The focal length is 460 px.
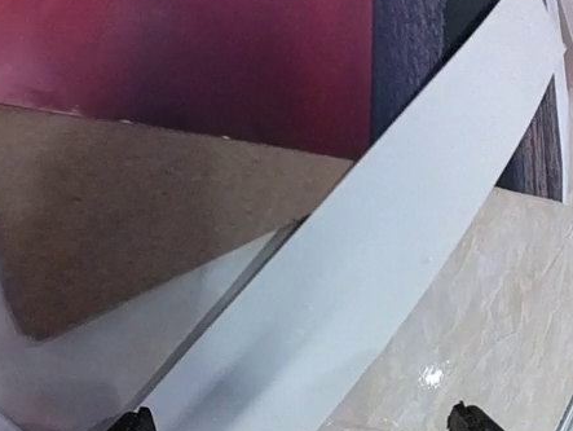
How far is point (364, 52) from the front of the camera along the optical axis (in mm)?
138

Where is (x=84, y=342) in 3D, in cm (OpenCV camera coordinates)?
(-4.6, 2.9, 9.6)

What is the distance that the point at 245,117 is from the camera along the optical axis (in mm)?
116

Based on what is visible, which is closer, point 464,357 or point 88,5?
point 88,5

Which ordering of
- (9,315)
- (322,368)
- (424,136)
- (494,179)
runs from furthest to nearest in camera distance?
(494,179)
(424,136)
(322,368)
(9,315)

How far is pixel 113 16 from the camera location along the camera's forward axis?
96mm

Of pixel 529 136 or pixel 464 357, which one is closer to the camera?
pixel 464 357

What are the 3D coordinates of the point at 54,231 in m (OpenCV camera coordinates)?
(-0.051, 0.004, 0.092)

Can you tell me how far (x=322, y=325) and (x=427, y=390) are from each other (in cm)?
6.2

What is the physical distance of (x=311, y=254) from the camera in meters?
0.129

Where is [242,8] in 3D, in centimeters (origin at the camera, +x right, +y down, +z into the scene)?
(-1.2, -5.6, 11.5)

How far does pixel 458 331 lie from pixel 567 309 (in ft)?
0.381

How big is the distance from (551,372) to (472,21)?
19.6 centimetres

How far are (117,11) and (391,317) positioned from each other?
4.84 inches

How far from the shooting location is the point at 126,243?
101 millimetres

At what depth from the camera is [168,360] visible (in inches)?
4.22

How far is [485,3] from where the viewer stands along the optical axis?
17.7 cm

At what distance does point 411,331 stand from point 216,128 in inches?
3.84

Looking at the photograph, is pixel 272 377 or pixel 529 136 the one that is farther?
pixel 529 136

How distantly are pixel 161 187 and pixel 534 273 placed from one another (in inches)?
7.33

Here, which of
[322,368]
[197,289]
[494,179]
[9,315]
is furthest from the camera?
[494,179]

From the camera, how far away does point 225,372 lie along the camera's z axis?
0.375 ft

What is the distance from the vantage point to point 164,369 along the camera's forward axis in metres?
0.107
